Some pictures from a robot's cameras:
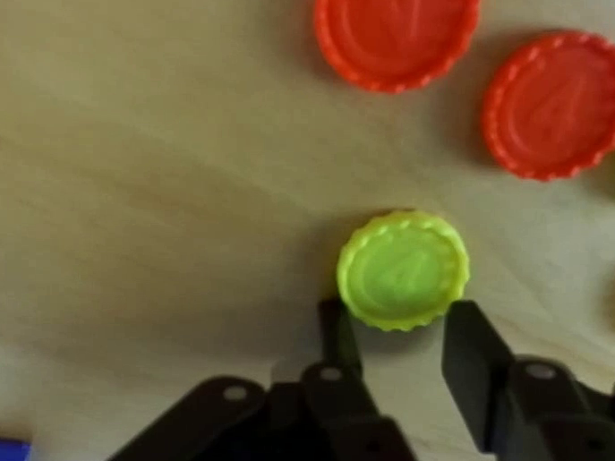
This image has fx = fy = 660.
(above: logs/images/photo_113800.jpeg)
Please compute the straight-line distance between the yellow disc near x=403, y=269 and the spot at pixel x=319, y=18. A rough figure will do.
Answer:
around 6 centimeters
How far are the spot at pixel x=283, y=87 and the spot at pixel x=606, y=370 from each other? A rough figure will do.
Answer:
around 13 centimeters
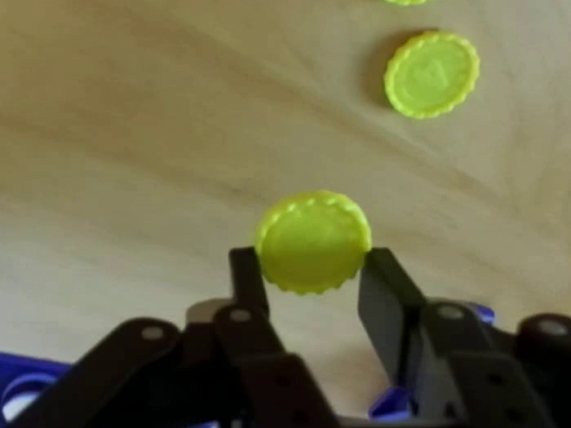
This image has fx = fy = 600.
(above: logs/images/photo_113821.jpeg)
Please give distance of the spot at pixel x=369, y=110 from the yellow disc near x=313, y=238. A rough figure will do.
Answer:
around 8 centimeters
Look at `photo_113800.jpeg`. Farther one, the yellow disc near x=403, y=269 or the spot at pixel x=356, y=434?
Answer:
the yellow disc near x=403, y=269
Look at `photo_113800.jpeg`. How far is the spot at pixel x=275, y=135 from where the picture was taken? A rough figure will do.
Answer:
around 15 centimeters
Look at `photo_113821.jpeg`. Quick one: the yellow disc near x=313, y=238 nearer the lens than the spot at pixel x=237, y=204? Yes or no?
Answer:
yes
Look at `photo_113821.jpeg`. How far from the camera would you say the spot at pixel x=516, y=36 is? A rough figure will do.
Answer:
around 22 centimeters
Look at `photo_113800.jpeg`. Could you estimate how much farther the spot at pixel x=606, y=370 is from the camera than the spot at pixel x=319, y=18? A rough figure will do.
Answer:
around 6 centimeters
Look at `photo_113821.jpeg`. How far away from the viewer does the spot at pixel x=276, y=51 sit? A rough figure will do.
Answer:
around 21 centimeters
